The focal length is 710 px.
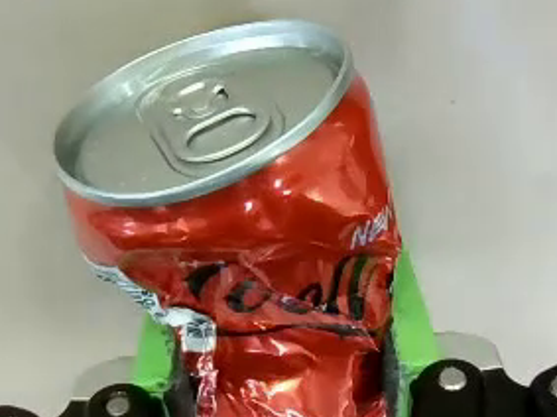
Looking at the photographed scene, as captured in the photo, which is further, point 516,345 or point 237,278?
point 516,345

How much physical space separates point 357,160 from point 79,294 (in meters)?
0.087

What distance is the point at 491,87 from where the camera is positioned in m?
0.157

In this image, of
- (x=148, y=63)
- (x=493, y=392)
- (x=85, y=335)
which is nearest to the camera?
(x=493, y=392)

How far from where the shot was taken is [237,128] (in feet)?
0.385

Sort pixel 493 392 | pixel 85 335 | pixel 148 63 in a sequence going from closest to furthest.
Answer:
pixel 493 392 < pixel 148 63 < pixel 85 335

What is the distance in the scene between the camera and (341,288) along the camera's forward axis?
0.126m

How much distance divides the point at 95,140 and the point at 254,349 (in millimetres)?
47

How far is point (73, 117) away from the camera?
0.405 feet

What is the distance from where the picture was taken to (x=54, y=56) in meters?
0.142

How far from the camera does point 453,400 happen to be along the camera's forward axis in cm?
10.1

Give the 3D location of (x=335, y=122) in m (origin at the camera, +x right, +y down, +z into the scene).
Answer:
(0.010, -0.014, 0.117)

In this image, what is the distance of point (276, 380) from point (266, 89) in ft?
0.175

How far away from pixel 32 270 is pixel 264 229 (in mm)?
78

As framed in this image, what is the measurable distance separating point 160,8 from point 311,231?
5.7 cm

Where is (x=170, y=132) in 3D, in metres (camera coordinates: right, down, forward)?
(-0.018, -0.013, 0.121)

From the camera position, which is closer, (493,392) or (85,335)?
(493,392)

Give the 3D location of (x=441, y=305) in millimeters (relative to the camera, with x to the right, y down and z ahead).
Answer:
(44, 26, 186)

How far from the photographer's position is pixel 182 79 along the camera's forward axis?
0.128 metres

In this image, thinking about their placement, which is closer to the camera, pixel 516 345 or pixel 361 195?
pixel 361 195

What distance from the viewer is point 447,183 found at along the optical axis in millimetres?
168

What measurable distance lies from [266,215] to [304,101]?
20 mm

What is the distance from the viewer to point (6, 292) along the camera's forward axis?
0.170 meters
